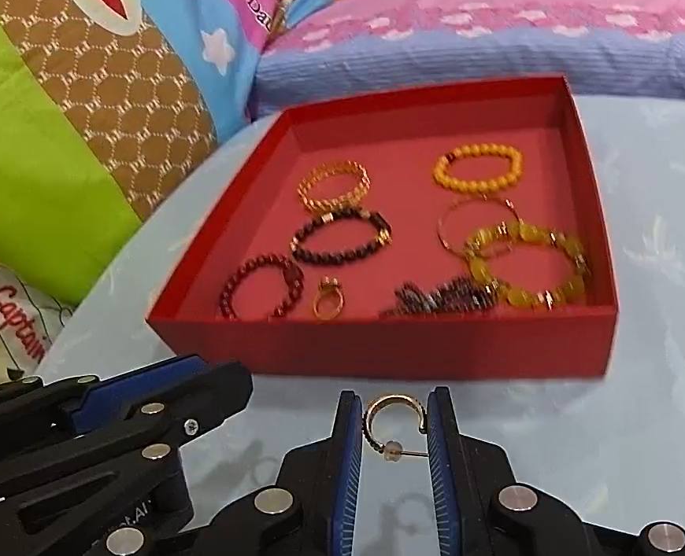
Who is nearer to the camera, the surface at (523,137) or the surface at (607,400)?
surface at (607,400)

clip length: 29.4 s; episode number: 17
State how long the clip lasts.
The clip lasts 29.4 seconds.

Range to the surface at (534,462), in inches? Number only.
7.4

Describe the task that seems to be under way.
A gripper is holding a small hoop earring near an open box, apparently to sort or put away pieces of jewelry.

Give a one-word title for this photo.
Jewelry

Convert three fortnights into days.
Three fortnights are 42 days.

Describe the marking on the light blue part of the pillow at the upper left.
It has a white star shape on it.

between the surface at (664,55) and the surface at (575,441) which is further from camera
surface at (664,55)

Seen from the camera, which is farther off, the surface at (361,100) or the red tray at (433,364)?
surface at (361,100)

